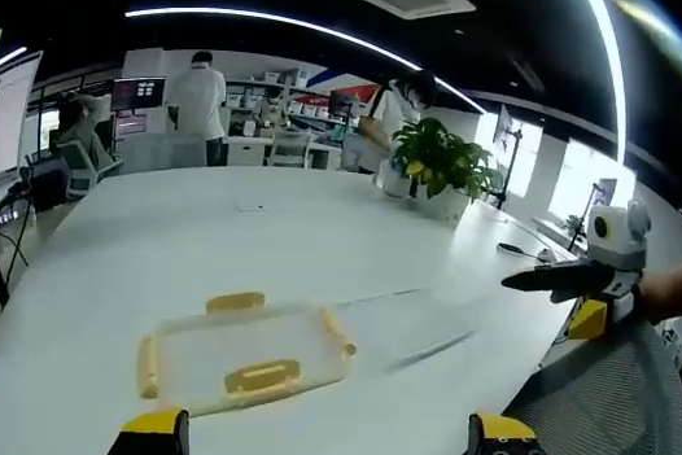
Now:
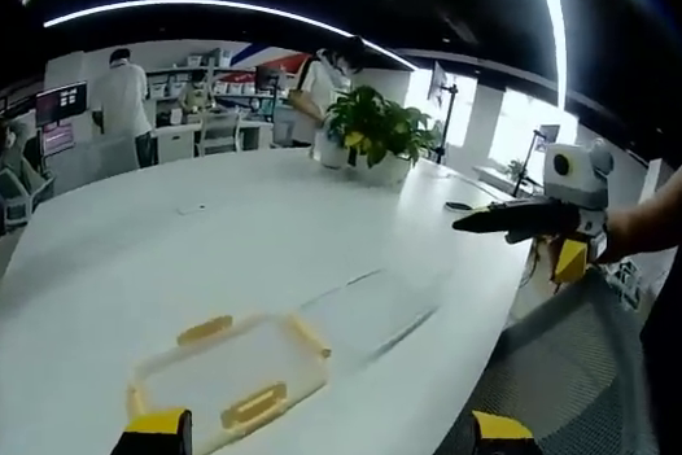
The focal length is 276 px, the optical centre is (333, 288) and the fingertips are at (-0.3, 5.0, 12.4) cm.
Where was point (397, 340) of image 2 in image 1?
[426, 354]
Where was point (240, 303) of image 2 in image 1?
[277, 290]
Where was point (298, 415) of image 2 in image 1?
[311, 400]
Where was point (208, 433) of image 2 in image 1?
[209, 394]
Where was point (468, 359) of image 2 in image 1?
[493, 391]
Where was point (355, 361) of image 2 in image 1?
[380, 364]
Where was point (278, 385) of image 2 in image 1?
[291, 361]
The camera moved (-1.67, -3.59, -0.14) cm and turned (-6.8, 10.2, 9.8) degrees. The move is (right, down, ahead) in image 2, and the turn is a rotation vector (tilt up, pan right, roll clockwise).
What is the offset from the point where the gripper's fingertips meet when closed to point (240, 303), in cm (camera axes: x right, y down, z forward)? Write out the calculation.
In image 1: (277, 290)
Lens distortion: small
Corrected for the turn = (277, 290) rotated by (6.8, -10.2, -9.8) degrees = (222, 271)
Disparity in y = 271 - 303 = -32 px
Pixels from centre = 271 - 288 = -17 px
Depth = (focal length * move down - pixels from centre * move ahead) / disparity = (276 * (-3.59) - (-17) * (-0.14)) / (-32) = (-990.84 - 2.38) / (-32) = -993.22 / (-32) = 31.0 cm
Right of the camera: about -11.0 cm
Down from the camera: about 1.9 cm
Offset = (right, down, depth) - fingertips = (-11.0, 1.9, 31.0) - (-0.3, 5.0, 12.4) = (-10.7, -3.1, 18.6) cm
Between the fingers? no
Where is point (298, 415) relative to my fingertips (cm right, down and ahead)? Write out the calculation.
In image 1: (311, 400)
Lens distortion: too large to triangulate
Depth: about 21.9 cm
Right of the camera: about -3.0 cm
Down from the camera: about 11.0 cm
Offset = (right, down, depth) - fingertips = (-3.0, 11.0, 21.9) - (-0.3, 5.0, 12.4) = (-2.7, 6.0, 9.5) cm
Between the fingers? no
